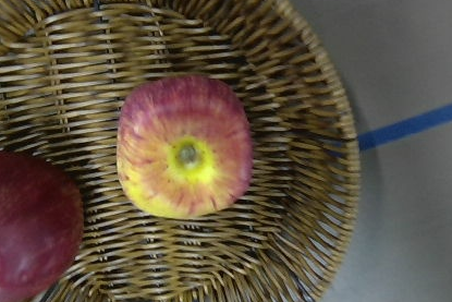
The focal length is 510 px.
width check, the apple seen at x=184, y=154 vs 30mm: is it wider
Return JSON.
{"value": true}
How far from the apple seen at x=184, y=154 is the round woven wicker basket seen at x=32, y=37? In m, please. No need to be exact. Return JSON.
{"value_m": 0.12}
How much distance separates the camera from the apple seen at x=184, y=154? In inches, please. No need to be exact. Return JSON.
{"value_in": 9}
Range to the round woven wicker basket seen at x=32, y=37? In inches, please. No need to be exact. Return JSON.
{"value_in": 11}
